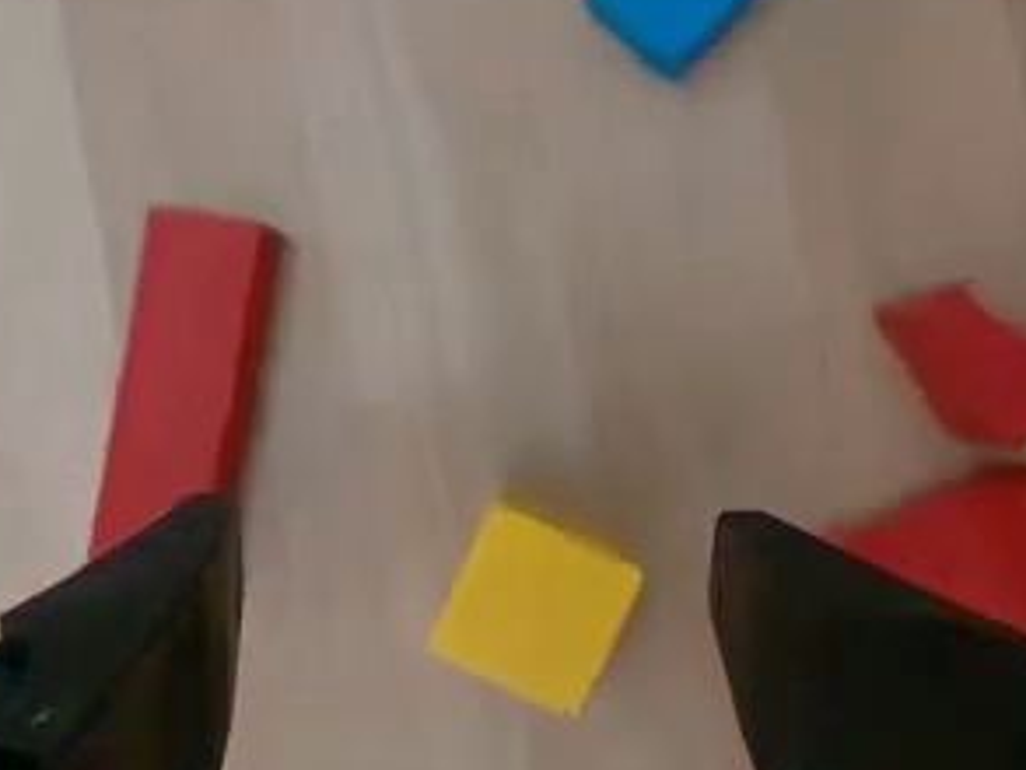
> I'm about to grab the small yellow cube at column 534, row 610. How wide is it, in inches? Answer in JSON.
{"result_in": 1.2}
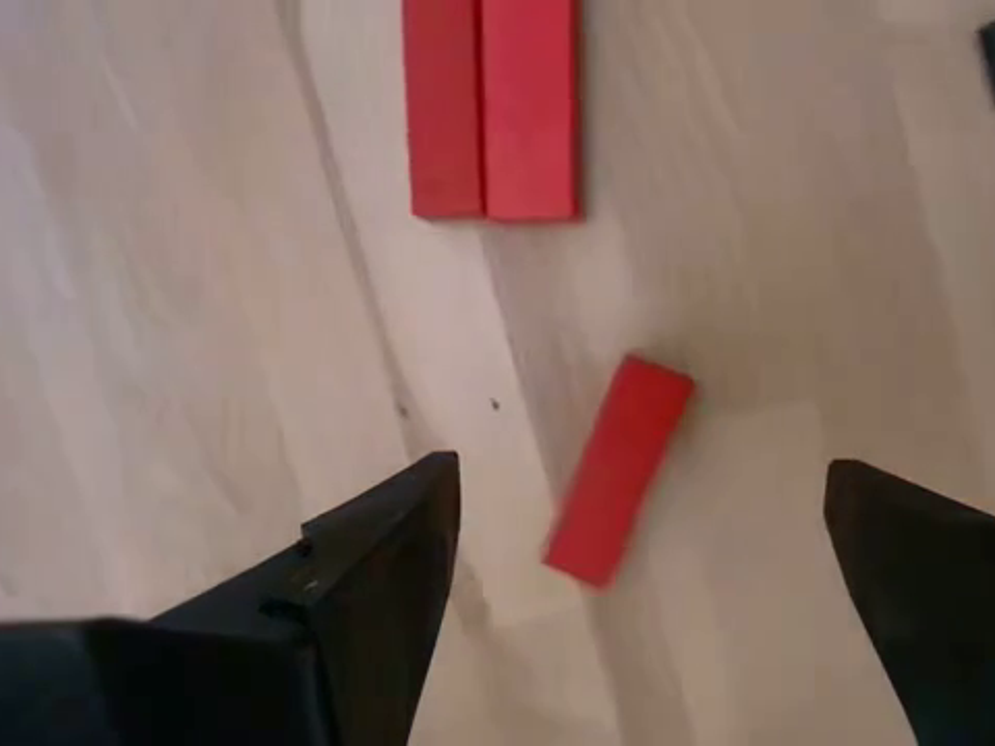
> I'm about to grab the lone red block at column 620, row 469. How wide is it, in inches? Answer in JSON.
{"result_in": 1.0}
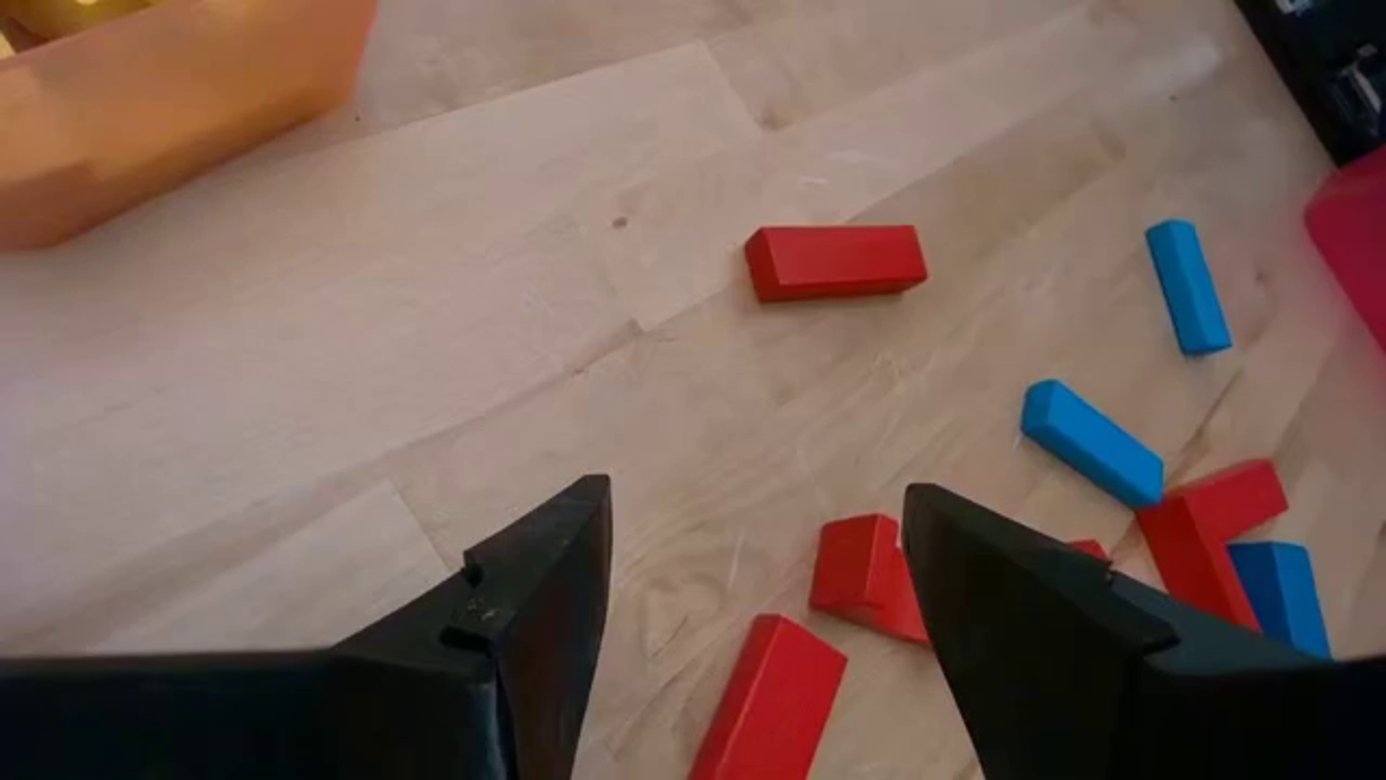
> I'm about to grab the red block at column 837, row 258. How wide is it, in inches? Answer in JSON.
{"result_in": 1.1}
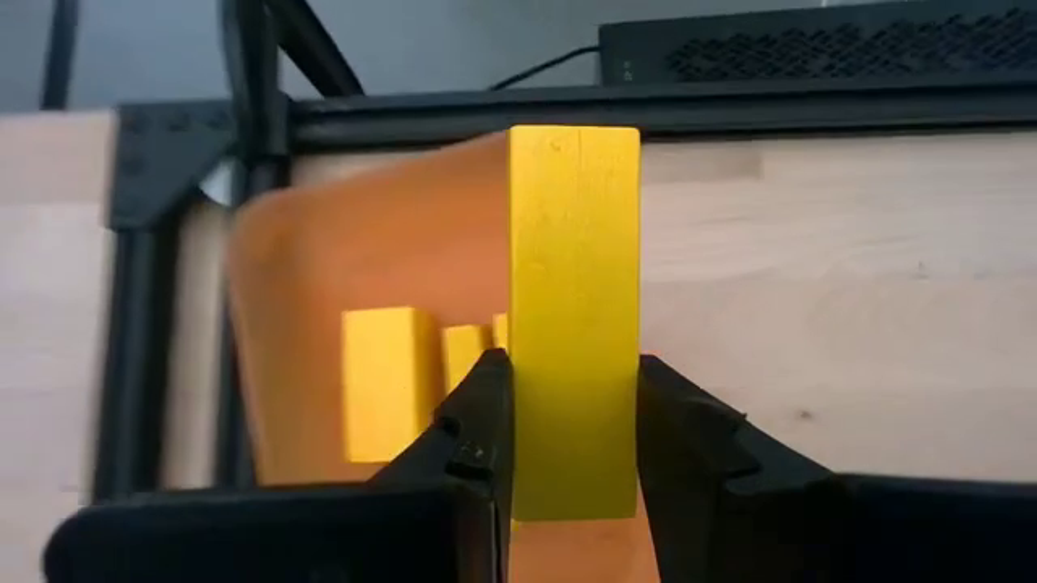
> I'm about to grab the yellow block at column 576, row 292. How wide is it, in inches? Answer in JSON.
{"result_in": 0.9}
